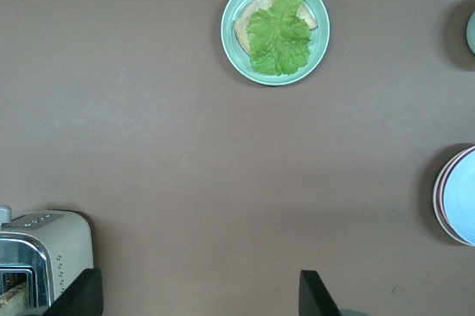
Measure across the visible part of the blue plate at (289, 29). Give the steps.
Real size ≈ 19.8 cm
Edge pixels: (221, 29), (329, 29)
Apparent size = 329 − 221 = 108 px
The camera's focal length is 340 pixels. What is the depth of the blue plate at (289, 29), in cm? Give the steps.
Distance = focal length × real size ÷ apparent size = 340 × 19.8 ÷ 108 = 62.3 cm
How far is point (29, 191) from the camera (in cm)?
65.2
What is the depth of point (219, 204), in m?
0.656
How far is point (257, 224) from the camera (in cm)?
66.0
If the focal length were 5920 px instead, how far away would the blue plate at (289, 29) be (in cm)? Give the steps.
Distance = focal length × real size ÷ apparent size = 5920 × 19.8 ÷ 108 = 1085.3 cm
